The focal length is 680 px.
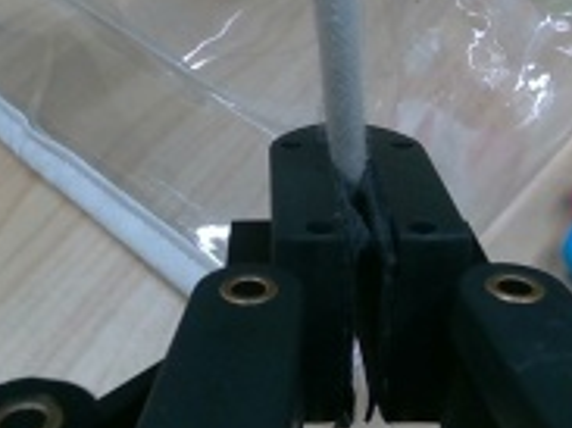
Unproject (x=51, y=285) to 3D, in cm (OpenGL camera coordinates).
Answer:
(-5.6, -1.7, -16.4)

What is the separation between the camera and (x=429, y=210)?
88mm

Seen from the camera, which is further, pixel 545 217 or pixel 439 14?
pixel 439 14

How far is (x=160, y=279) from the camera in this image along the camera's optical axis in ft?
0.534

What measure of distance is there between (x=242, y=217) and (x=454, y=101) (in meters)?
0.067

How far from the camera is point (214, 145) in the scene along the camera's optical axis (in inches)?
7.30

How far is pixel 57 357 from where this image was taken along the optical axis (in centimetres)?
15.5

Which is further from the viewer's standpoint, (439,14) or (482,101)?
(439,14)

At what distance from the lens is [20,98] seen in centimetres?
20.1

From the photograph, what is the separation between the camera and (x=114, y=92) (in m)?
0.199

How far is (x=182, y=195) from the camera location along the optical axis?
17.7cm

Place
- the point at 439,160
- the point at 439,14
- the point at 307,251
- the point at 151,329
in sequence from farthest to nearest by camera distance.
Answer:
the point at 439,14 → the point at 439,160 → the point at 151,329 → the point at 307,251

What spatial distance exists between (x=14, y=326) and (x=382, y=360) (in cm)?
10.6

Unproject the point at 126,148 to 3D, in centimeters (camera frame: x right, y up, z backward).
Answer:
(-4.4, 1.8, -18.7)

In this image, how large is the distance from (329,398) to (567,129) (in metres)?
0.124

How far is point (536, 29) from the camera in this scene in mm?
200

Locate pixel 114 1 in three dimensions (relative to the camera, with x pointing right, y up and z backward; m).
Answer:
(-0.057, 0.070, -0.222)

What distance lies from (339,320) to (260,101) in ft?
0.387

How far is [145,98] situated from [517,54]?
10.8 cm

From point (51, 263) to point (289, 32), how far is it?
0.322 ft

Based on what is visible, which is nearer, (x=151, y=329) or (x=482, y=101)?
(x=151, y=329)

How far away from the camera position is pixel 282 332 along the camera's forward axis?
69 millimetres

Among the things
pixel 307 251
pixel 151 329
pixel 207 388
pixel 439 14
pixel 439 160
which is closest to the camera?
pixel 207 388
